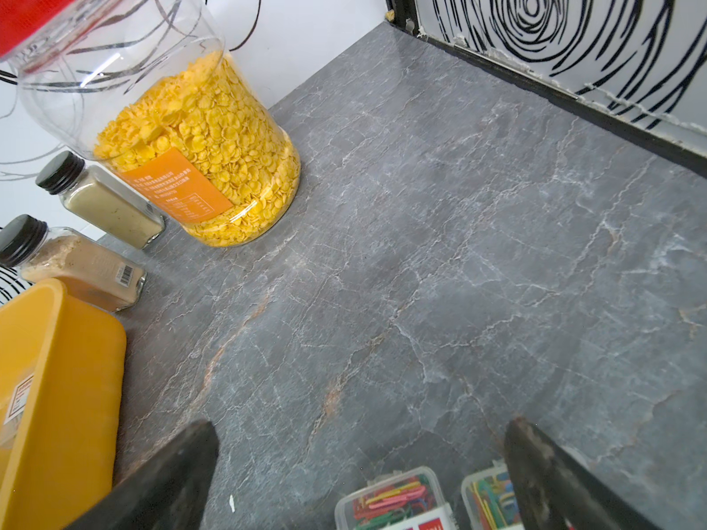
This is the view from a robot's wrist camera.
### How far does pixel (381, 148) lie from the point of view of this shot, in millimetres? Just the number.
284

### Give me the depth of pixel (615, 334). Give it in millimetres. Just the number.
150

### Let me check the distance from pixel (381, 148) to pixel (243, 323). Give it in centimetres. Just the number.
19.5

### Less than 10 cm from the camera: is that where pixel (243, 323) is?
nope

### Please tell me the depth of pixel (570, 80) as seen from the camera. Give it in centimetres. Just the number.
27.7

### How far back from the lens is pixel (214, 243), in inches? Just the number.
11.3

